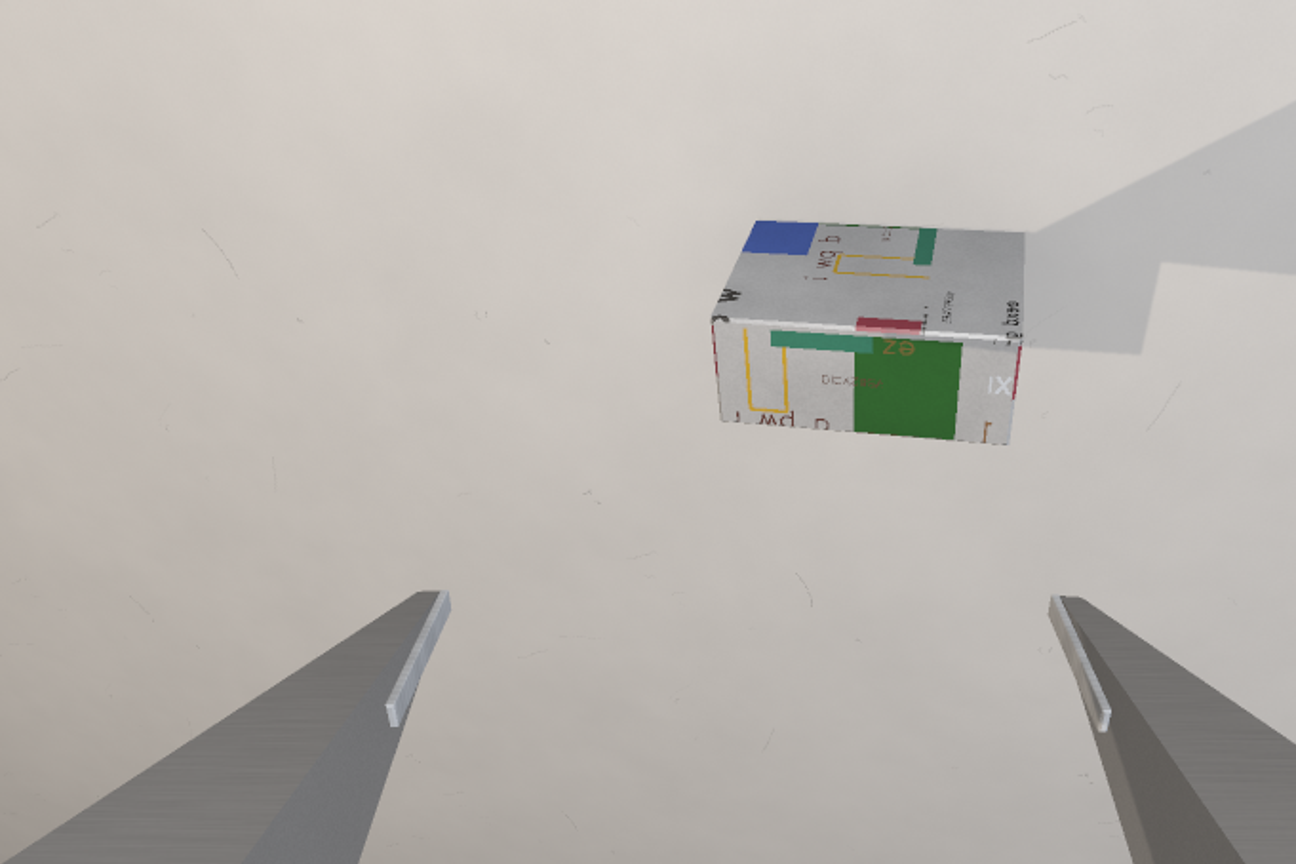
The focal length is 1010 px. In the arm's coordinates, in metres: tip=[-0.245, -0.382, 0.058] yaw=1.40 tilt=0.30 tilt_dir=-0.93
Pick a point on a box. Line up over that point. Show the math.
Box: pixel (872, 330)
Going straight down, the gripper lands at: (863, 217)
Gap right in the picture ~ 0.009 m
Gap up in the picture ~ -0.001 m
Picture right, in the arm's axes = (cos(yaw), sin(yaw)) = (cos(1.40), sin(1.40)) = (0.170, 0.985)
Picture up, in the arm's axes = (-sin(yaw), cos(yaw)) = (-0.985, 0.170)
Move = gap right * picture right + gap up * picture up = 0.009 * (0.170, 0.985) + (-0.001) * (-0.985, 0.170) = (0.003, 0.009) m
Target = tip + move = (-0.245, -0.382) + (0.003, 0.009) = (-0.242, -0.373) m
Length of the move = sqrt(0.003**2 + 0.009**2) = 0.009 m
Already lined up (within 0.02 m)? 0.009 < 0.02, so yes
